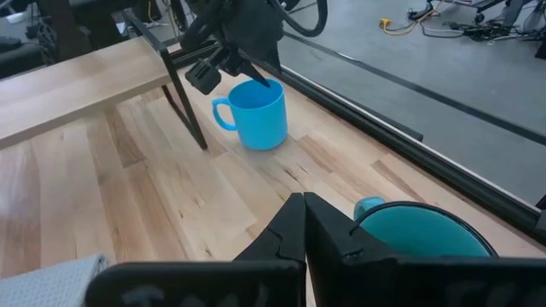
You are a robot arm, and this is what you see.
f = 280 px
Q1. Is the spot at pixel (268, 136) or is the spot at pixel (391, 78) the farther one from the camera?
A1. spot at pixel (391, 78)

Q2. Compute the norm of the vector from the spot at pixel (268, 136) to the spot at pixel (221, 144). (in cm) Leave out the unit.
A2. 10.2

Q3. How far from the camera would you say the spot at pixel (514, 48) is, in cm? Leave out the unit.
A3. 215.4

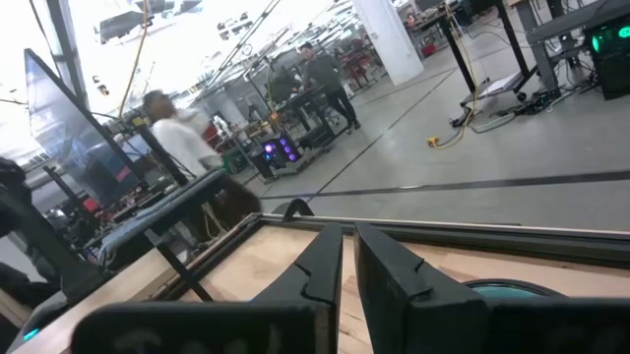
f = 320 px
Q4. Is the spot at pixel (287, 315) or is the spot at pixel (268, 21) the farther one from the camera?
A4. spot at pixel (268, 21)

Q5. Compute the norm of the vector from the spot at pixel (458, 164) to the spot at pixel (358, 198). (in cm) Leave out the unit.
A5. 88.0

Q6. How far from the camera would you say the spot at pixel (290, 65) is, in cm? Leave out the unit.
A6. 518.2

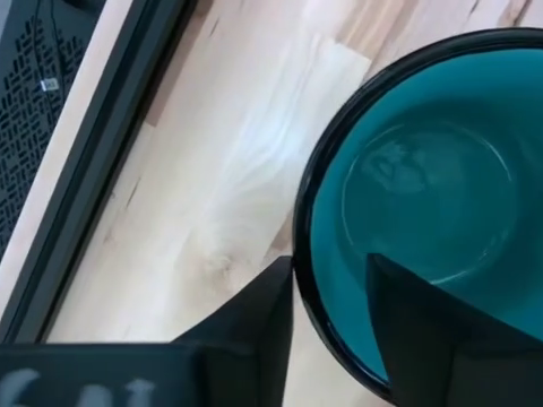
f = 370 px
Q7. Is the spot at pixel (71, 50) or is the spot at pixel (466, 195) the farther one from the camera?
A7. spot at pixel (71, 50)

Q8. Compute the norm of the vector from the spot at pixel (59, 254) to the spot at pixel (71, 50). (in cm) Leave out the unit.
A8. 38.6

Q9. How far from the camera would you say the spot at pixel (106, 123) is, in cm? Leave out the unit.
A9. 19.7

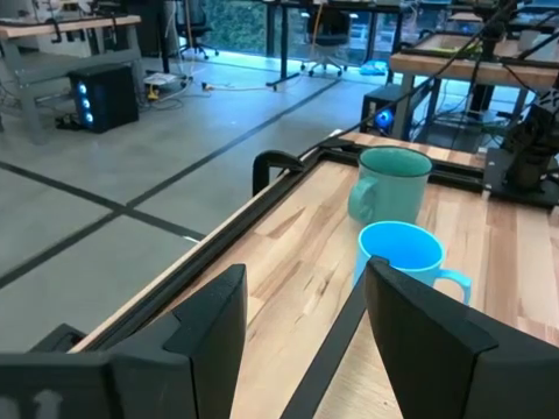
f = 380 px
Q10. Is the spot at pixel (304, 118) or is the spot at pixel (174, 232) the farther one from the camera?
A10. spot at pixel (304, 118)

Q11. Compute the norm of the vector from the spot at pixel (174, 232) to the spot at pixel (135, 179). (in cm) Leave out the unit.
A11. 70.7

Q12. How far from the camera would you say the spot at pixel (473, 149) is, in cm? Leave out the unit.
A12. 263.7

